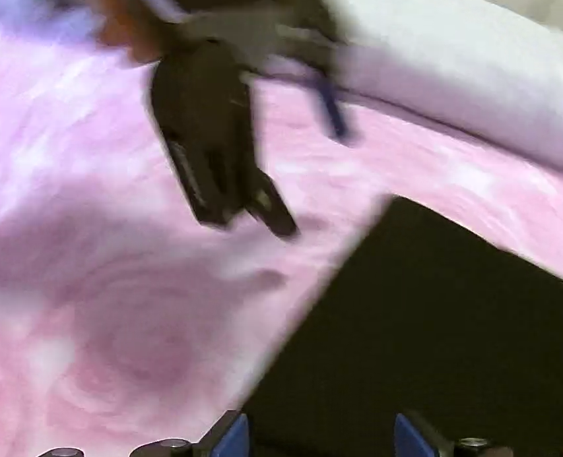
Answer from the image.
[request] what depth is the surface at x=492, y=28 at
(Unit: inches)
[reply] 17.9 in
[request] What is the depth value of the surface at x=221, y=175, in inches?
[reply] 9.3 in
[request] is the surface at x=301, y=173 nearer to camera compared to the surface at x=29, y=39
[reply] yep
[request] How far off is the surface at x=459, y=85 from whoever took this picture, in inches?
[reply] 18.7 in
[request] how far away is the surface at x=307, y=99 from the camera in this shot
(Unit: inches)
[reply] 17.1 in
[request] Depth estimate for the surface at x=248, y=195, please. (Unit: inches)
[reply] 9.9 in
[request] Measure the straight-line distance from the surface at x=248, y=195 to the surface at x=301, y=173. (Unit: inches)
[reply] 3.9 in
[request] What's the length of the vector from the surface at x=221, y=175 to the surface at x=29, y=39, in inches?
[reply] 18.0 in
